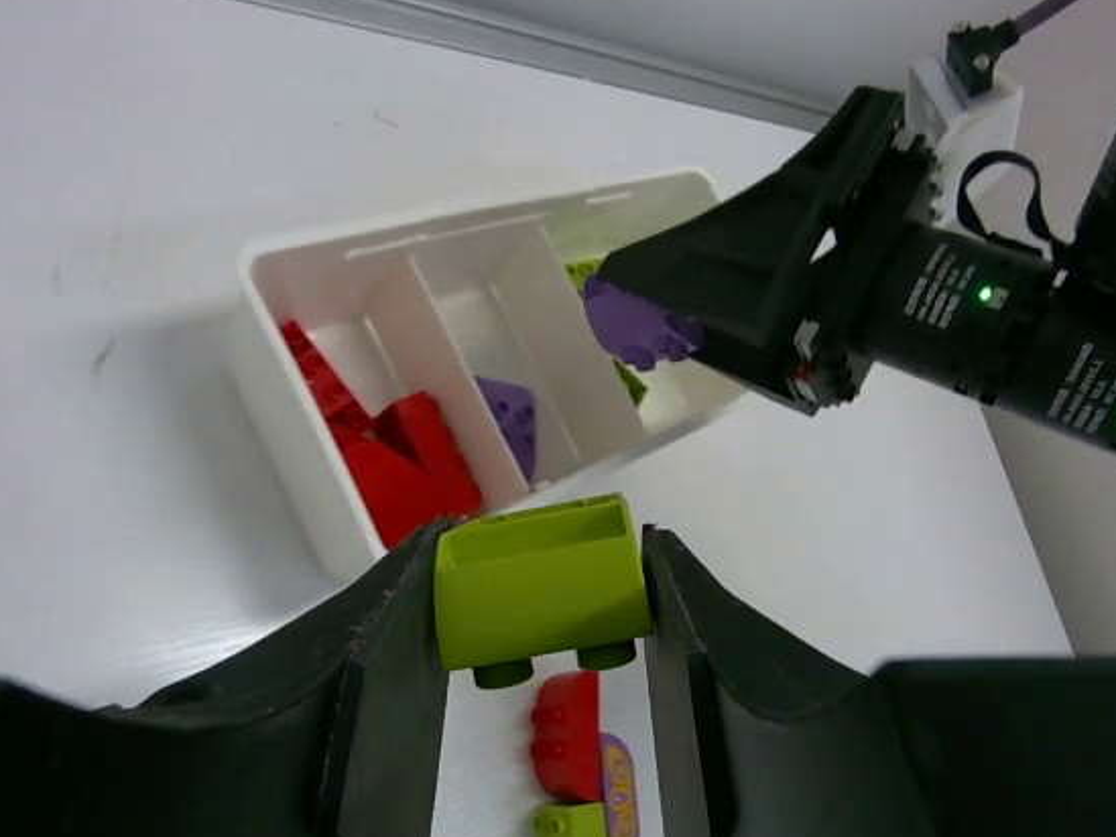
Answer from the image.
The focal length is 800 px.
The distance between the camera and the green lego near 547,580 comes out to 0.125 m.
The longest side of the purple lego near 639,332 is approximately 0.048 m.
